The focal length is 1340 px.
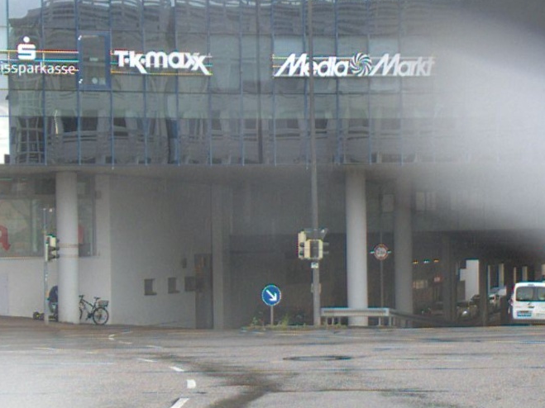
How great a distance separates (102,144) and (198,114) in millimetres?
3758

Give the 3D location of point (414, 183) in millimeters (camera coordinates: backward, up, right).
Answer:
(-60820, 890, 6476)

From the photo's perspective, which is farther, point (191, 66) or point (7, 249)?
point (7, 249)

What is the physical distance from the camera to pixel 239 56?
49.5m

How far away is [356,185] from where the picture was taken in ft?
174

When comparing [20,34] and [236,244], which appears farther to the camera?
[236,244]

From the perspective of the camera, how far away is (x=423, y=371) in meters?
18.3

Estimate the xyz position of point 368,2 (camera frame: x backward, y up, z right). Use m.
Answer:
(-50.09, 7.17, 3.57)

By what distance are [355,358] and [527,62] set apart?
30.7m

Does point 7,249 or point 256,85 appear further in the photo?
point 256,85

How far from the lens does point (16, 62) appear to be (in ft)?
153

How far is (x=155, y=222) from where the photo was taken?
56897mm

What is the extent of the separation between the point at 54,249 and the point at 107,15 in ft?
26.8

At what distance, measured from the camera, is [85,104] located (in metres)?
47.6

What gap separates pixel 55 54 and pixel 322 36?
32.6ft

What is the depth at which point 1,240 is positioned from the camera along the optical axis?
5169cm

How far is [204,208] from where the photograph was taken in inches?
2445

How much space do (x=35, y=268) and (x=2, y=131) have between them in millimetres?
7086

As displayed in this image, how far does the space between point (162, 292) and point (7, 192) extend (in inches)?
348

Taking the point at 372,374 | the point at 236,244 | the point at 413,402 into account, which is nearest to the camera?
the point at 413,402

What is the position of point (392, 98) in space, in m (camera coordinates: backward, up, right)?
(-50.17, 3.77, 4.48)

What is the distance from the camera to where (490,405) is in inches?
520

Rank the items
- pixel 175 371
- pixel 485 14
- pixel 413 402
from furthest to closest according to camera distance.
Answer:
pixel 485 14, pixel 175 371, pixel 413 402
